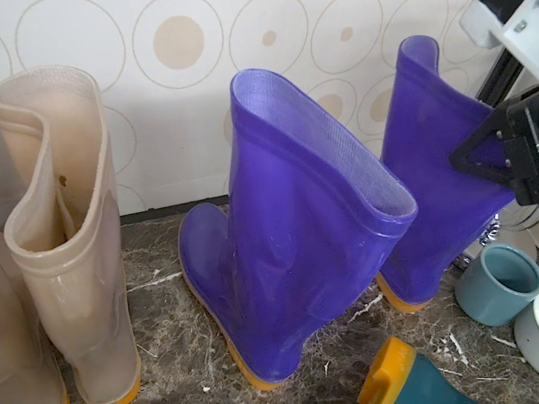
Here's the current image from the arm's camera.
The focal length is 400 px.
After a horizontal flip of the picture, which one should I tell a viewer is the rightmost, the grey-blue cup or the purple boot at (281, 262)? The purple boot
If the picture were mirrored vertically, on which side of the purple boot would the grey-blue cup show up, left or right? Right
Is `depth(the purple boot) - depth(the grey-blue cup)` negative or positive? Negative
